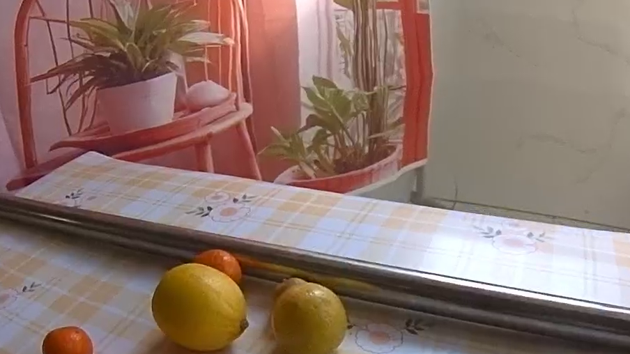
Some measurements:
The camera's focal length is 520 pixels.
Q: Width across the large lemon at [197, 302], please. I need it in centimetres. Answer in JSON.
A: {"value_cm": 6.1}
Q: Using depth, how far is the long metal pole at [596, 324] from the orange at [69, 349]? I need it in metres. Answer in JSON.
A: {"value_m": 0.338}
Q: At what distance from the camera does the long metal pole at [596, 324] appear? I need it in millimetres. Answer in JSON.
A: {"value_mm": 296}
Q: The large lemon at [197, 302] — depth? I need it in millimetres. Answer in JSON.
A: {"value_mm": 310}
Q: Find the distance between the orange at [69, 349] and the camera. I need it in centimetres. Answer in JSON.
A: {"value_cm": 30.5}
